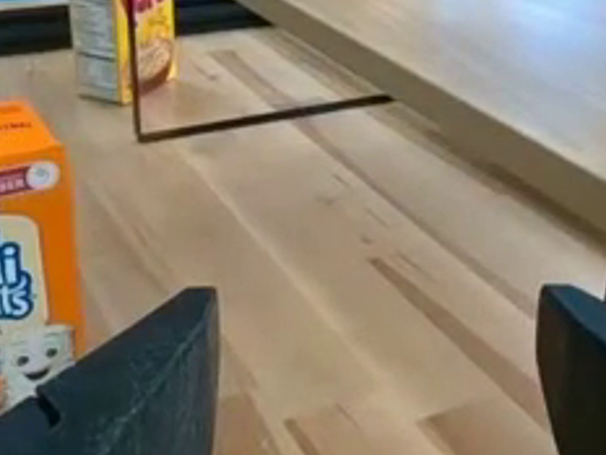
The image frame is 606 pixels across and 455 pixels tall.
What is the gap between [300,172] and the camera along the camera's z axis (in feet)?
1.729

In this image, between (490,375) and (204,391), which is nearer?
(204,391)

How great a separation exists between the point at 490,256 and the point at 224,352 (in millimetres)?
158

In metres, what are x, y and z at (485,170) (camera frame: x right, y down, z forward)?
(0.117, -0.037, 0.541)

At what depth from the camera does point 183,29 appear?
770 millimetres

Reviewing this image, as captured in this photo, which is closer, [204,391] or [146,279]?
[204,391]

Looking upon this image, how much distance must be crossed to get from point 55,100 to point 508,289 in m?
0.373

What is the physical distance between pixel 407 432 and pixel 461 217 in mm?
182

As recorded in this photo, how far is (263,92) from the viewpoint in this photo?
25.54 inches

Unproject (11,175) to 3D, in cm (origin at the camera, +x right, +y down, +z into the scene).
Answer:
(-8.9, -1.6, 25.7)

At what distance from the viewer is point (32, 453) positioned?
6.5 centimetres

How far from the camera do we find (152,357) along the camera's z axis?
84 mm

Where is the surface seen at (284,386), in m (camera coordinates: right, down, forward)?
(-0.008, 0.065, 0.352)

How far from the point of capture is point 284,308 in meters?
0.400

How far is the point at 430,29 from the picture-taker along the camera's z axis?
0.292 m

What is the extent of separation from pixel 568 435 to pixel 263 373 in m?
0.269

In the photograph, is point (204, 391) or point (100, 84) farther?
point (100, 84)

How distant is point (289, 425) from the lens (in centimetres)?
33.3

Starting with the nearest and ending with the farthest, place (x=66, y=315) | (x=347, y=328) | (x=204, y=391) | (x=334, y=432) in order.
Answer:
(x=204, y=391)
(x=66, y=315)
(x=334, y=432)
(x=347, y=328)

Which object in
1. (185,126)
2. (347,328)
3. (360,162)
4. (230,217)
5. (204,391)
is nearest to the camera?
(204,391)

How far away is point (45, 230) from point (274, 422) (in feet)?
0.397

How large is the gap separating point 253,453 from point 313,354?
0.213ft

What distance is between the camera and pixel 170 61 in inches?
25.92
